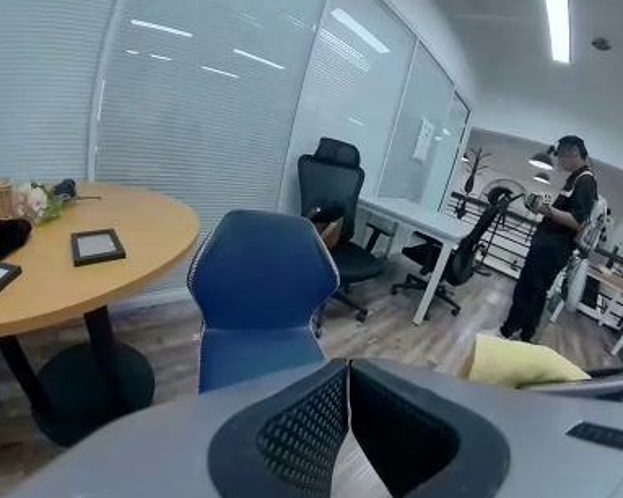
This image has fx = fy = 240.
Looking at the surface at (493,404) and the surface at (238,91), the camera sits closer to the surface at (493,404).
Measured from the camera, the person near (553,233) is 1.15 m away.
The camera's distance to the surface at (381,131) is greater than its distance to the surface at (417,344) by 0.46 m.
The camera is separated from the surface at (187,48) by 0.89 m.
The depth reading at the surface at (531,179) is 2.82 m.
